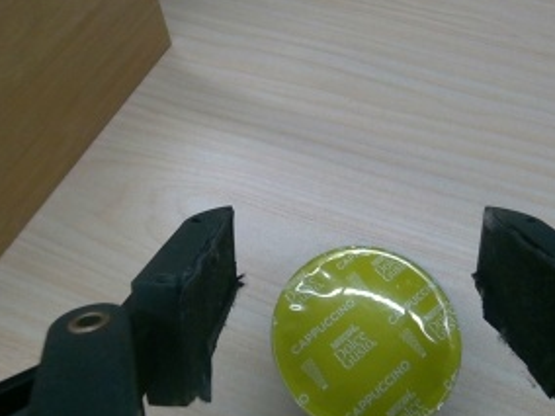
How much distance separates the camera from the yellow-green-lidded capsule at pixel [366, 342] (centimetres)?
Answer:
about 11 cm
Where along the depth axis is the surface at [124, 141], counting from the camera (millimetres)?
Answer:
about 204 mm
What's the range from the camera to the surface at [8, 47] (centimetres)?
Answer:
about 15 cm
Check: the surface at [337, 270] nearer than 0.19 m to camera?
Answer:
yep
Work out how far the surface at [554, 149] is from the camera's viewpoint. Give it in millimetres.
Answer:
about 189 mm
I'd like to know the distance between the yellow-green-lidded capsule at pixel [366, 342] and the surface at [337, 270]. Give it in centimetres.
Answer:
about 2 cm
